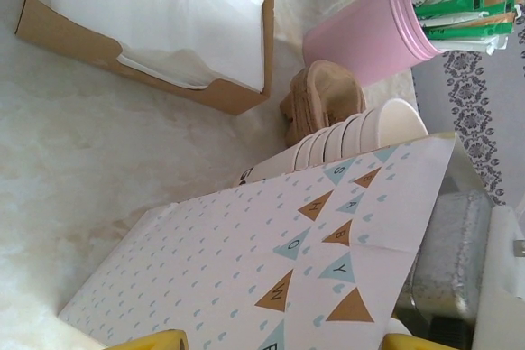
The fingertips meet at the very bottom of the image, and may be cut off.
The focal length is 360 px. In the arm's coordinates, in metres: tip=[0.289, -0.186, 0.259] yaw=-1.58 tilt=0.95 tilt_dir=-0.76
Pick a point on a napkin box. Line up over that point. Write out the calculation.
Napkin box: pixel (136, 62)
Spot straight below the gripper: (73, 308)
Offset right in the picture ≈ 0.024 m
Offset up in the picture ≈ 0.197 m
Picture right, in the arm's axes = (cos(yaw), sin(yaw)) = (cos(-1.58), sin(-1.58)) = (-0.009, -1.000)
Picture up, in the arm's axes = (-sin(yaw), cos(yaw)) = (1.000, -0.009)
Move = offset right × picture right + offset up × picture up = 0.024 × (-0.009, -1.000) + 0.197 × (1.000, -0.009) = (0.197, -0.026) m
New position = tip + move = (0.289, -0.186) + (0.197, -0.026) = (0.486, -0.212) m
Distance to move = √(0.197² + (-0.026)²) = 0.199 m
Already lined up (within 0.02 m)? 0.199 ≥ 0.02, so no
